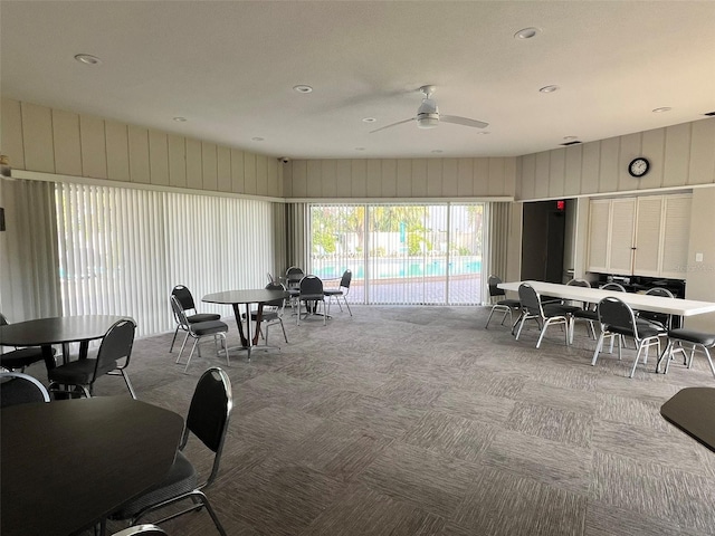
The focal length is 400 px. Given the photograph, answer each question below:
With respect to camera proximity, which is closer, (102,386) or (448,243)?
(102,386)

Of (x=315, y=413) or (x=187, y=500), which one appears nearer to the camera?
(x=187, y=500)

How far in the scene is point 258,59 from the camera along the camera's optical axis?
11.5 ft

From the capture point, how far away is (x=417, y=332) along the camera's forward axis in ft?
21.1

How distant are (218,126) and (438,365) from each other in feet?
14.9

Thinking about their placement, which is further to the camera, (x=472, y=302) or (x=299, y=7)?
(x=472, y=302)

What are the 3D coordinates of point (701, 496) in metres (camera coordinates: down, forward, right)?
(1.39, 2.45, 2.09)

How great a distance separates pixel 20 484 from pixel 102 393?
308 cm

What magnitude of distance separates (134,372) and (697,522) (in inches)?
198

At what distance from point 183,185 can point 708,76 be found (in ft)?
22.5

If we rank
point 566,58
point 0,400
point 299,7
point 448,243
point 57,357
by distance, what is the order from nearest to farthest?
1. point 0,400
2. point 299,7
3. point 566,58
4. point 57,357
5. point 448,243

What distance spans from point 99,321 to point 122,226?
2367 mm

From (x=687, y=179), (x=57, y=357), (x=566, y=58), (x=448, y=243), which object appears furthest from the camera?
(x=448, y=243)

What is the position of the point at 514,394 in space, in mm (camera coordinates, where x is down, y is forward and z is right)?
(1252, 3975, 1550)

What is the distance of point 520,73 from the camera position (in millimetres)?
3850

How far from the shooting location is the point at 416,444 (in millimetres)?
3051

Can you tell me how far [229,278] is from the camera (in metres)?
7.69

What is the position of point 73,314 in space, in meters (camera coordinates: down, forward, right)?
(0.60, 5.20, -3.67)

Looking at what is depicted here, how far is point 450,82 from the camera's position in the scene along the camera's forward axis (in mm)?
4102

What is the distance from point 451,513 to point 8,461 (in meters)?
2.13

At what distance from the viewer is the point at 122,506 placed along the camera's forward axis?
1212 millimetres

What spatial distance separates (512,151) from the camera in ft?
25.4

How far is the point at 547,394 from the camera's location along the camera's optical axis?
13.1ft
